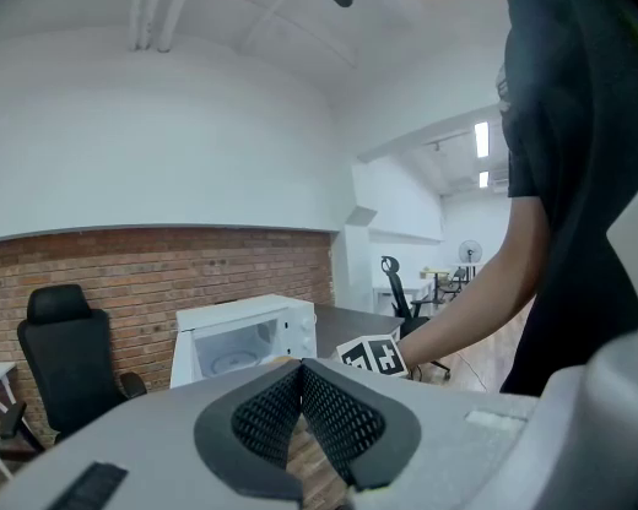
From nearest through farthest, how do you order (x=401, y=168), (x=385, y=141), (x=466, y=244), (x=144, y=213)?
(x=144, y=213) < (x=385, y=141) < (x=401, y=168) < (x=466, y=244)

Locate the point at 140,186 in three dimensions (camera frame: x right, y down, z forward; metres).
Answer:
(-0.909, -0.370, 0.680)

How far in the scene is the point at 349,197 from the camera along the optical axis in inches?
66.02

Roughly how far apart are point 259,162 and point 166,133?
0.64 metres

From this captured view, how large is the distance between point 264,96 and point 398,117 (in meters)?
1.17

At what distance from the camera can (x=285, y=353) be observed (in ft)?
2.03

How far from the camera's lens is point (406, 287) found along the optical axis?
2122 mm

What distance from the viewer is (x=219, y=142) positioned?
99.9 centimetres

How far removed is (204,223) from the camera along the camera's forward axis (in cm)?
92.8

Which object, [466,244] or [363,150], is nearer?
[363,150]

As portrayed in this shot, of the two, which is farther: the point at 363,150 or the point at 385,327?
the point at 363,150

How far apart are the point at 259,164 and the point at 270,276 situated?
2.719 ft

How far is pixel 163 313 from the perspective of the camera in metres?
0.83

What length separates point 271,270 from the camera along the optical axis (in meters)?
1.38

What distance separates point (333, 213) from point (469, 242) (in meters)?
5.92

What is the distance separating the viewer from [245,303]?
0.71m

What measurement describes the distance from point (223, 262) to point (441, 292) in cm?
444.8

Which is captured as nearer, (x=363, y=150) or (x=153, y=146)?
(x=153, y=146)

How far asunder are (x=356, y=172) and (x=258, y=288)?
1.37 meters

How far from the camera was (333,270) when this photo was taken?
6.085 ft

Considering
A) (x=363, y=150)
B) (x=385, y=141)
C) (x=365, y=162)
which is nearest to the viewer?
(x=385, y=141)

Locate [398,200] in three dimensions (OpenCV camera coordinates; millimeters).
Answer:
(1407, -971, 3133)

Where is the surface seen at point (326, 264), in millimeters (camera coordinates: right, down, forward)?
(79, 91, 1818)
